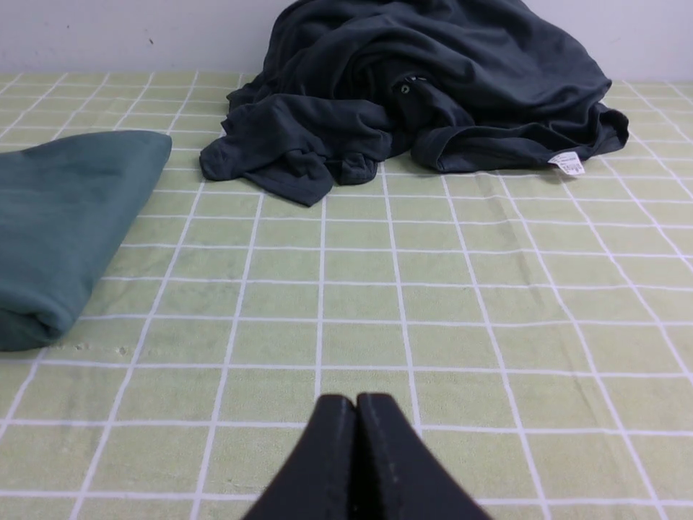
What's the camera depth reading for the point at 176,149? Roughly is fine. Write numbers in words. Answer: Fifty-nine centimetres
quick check: the point at 70,373 or the point at 416,144 closer to cam? Answer: The point at 70,373
In this image, which is closer: the point at 652,360 or the point at 111,452? Answer: The point at 111,452
quick check: the point at 675,285 or the point at 99,83 closer to cam? Answer: The point at 675,285
Distance from the point at 70,373 to the point at 99,83? Roughly is fine. Write numbers in words. Answer: Forty-eight centimetres
